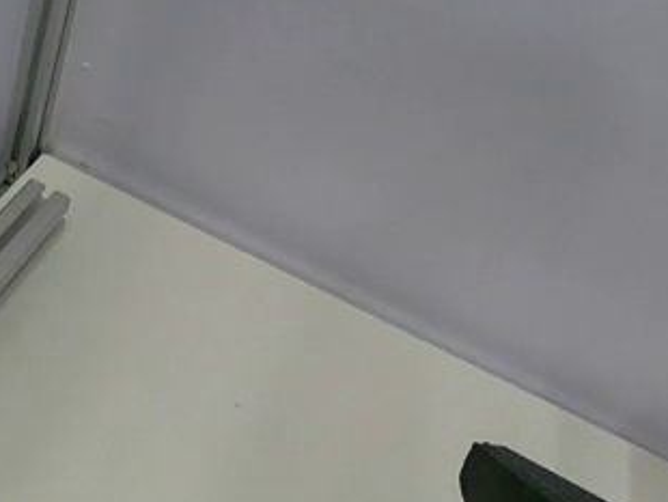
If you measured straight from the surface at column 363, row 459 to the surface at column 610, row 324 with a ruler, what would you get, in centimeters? Approx. 28.4 cm.
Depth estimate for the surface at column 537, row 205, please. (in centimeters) Approx. 75.8 cm.
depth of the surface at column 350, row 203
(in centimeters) Approx. 79.3 cm.
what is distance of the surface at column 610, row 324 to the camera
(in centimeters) Approx. 81.2 cm.
